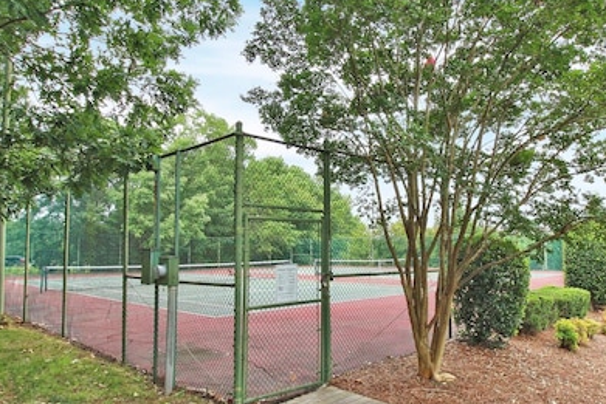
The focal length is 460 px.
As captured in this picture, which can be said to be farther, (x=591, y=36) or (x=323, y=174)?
(x=323, y=174)

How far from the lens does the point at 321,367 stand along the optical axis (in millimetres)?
4216

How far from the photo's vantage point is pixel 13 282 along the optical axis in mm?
11370

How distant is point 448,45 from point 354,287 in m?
10.0

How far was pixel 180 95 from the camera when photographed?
4101mm

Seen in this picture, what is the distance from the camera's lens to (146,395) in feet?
13.4

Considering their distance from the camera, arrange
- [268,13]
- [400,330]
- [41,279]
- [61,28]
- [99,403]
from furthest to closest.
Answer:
[41,279] → [400,330] → [268,13] → [99,403] → [61,28]

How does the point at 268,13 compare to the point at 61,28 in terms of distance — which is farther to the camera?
the point at 268,13

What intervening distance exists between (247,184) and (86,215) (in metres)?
3.63

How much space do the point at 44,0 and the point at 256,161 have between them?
1.89 meters

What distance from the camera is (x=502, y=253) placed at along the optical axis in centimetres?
517

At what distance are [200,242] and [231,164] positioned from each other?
871 mm

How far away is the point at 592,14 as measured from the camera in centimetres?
310

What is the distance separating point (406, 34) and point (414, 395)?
3159mm

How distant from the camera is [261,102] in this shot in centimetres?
501

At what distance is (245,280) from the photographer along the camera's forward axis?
3.69 m

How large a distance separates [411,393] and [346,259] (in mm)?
1416

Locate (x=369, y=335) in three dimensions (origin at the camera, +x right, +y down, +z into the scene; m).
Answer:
(1.07, 2.11, 7.09)

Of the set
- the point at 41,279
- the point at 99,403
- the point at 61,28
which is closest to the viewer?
the point at 61,28

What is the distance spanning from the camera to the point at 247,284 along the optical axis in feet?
12.2

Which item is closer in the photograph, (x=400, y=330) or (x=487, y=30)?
(x=487, y=30)

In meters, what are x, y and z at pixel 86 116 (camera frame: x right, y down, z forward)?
(-1.49, -0.59, 3.50)

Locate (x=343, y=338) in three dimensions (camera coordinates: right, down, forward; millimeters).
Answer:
(627, 2058, 6823)
